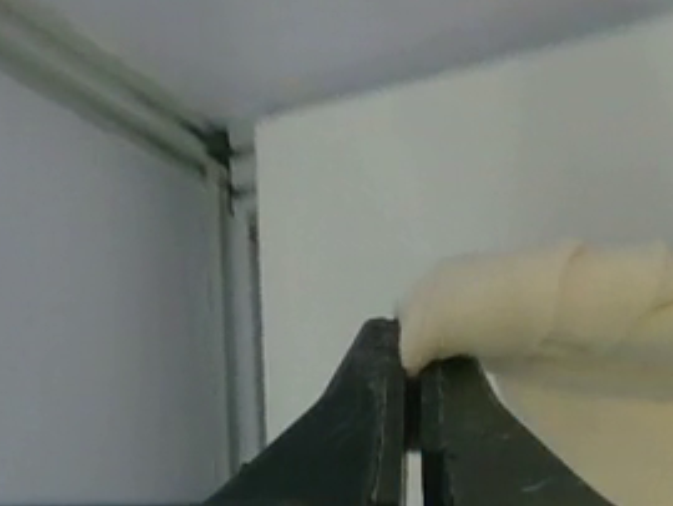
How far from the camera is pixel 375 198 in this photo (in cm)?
61.7

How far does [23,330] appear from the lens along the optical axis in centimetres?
53.4

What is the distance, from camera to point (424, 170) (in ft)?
1.99

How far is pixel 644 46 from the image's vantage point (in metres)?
0.56

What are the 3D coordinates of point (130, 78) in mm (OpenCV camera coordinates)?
(-129, -110, 622)

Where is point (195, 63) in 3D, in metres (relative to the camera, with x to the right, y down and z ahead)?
(-0.087, -0.119, 0.614)

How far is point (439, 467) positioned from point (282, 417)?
20.70 inches

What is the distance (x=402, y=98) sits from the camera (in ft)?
2.06

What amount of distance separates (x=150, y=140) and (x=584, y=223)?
0.974ft

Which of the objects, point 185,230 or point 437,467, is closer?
point 437,467

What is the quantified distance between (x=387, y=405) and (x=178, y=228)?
0.59m

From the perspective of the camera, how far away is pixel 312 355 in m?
0.61

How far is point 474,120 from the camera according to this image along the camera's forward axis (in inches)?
23.65

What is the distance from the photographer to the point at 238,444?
2.106 ft

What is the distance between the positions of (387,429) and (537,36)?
1.730ft

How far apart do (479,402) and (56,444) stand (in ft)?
1.55

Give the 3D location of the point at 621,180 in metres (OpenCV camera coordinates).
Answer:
(0.165, -0.042, 0.549)

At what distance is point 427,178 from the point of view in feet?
1.98

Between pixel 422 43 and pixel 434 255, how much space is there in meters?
0.13

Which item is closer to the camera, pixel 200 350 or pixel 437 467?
pixel 437 467
